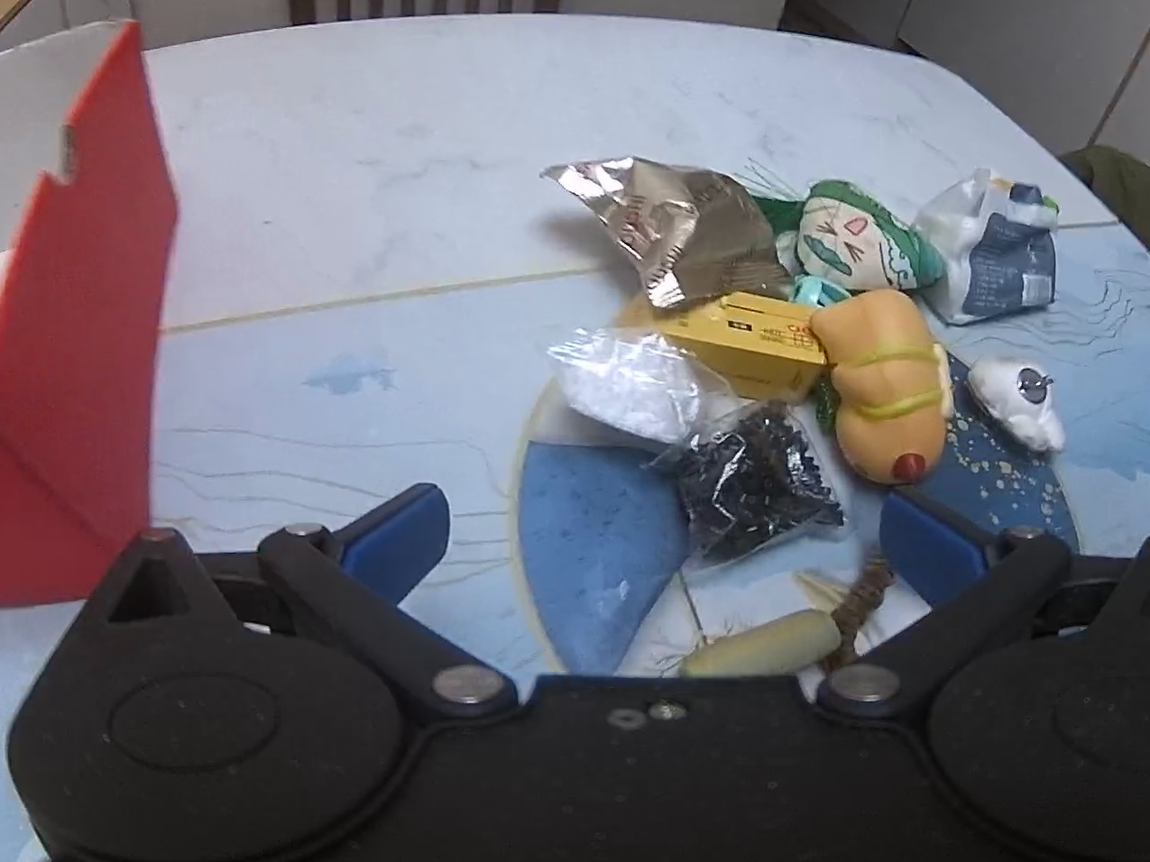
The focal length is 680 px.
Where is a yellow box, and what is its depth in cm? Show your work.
Pixel: (761, 343)
Endpoints: (621, 318), (826, 362)
Apparent size = sqrt((826 - 621)^2 + (362 - 318)^2) = 210 px
Actual size: about 8.2 cm
Distance from the camera = focal length * actual size / apparent size = 680 * 8.2 / 210 = 26.6 cm
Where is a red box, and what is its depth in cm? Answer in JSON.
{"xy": [99, 213], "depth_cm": 16.8}
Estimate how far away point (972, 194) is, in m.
0.317
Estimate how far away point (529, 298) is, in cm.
28.8
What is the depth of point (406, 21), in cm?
45.2
